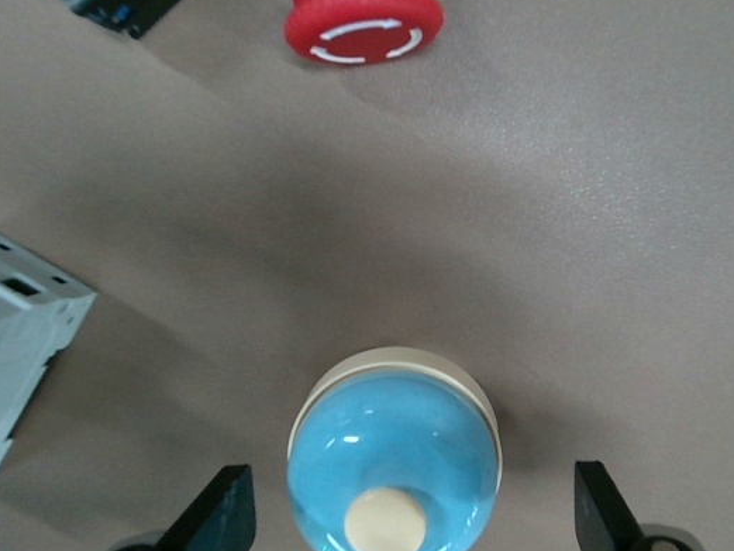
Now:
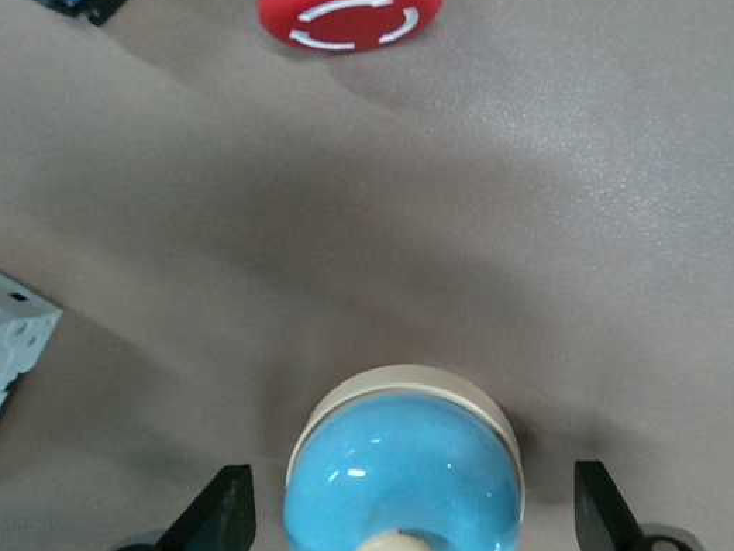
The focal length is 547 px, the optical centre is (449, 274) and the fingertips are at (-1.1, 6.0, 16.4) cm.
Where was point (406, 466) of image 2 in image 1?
[395, 432]
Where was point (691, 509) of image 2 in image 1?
[658, 479]
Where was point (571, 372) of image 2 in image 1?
[550, 352]
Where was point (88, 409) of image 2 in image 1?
[117, 383]
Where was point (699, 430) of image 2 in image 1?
[667, 406]
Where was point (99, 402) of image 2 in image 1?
[128, 377]
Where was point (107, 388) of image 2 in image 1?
[136, 364]
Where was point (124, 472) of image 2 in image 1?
[149, 441]
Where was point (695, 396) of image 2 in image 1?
[663, 374]
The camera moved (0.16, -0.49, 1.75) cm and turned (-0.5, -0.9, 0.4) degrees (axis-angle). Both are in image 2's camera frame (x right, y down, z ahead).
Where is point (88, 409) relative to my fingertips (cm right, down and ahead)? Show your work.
Match in image 1: (117, 383)
Lens distortion: small
Without the rotation = (117, 383) rotated by (0.5, 0.9, -0.4) degrees = (130, 379)
Shift in x = 130 - 88 = 42 px
Pixels from centre = 130 - 449 = -319 px
Depth = (focal length * move right - pixels from centre * move ahead) / shift = (547 * 0.16 - (-319) * 1.75) / 42 = (87.52 - (-558.25)) / 42 = 645.77 / 42 = 15.4 cm
Right of the camera: about -10.3 cm
Down from the camera: about 3.9 cm
From the fingertips = (right, down, depth) - fingertips = (-10.3, 3.9, 15.4) - (-1.1, 6.0, 16.4) = (-9.2, -2.1, -1.0) cm
Between the fingers? no
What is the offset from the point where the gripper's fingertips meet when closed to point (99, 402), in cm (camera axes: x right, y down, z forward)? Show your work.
Match in image 1: (128, 377)
Lens distortion: small
Without the rotation = (128, 377) rotated by (0.5, 0.9, -0.4) degrees = (141, 373)
Shift in x = 141 - 99 = 42 px
Pixels from centre = 141 - 449 = -308 px
Depth = (focal length * move right - pixels from centre * move ahead) / shift = (547 * 0.16 - (-308) * 1.75) / 42 = (87.52 - (-539)) / 42 = 626.52 / 42 = 14.9 cm
Right of the camera: about -9.7 cm
Down from the camera: about 3.5 cm
From the fingertips = (right, down, depth) - fingertips = (-9.7, 3.5, 14.9) - (-1.1, 6.0, 16.4) = (-8.6, -2.5, -1.5) cm
Between the fingers? no
